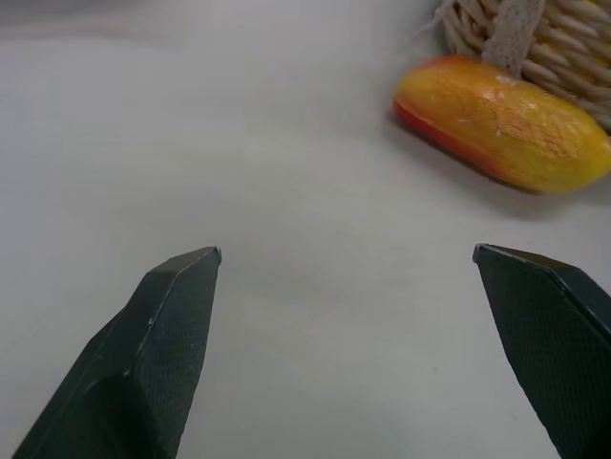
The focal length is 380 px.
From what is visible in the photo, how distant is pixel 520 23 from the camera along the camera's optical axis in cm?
19.6

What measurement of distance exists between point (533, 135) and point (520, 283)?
0.435 feet

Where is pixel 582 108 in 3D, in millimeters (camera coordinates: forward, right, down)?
(202, 151, -67)

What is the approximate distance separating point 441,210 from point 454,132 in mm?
43

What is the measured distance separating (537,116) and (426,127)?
5.4cm

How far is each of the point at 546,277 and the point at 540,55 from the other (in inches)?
7.14

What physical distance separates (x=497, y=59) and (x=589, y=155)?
0.248ft

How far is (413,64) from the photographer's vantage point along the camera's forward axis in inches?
9.53

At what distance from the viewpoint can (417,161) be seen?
20.8 cm

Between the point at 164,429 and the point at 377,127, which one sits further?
the point at 377,127

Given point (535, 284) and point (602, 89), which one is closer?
point (535, 284)

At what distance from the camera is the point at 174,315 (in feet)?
0.226

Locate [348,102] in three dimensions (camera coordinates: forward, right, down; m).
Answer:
(0.221, 0.026, -0.076)

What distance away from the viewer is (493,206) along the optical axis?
20.0 cm

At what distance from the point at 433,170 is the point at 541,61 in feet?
0.269

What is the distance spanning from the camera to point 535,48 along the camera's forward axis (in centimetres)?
19.8

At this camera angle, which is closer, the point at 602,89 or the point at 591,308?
the point at 591,308

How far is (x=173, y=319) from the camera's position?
0.068 m

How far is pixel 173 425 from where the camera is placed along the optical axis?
0.067 metres

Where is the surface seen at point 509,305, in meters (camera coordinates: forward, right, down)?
(0.085, 0.046, 0.017)

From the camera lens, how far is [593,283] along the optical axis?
69 mm
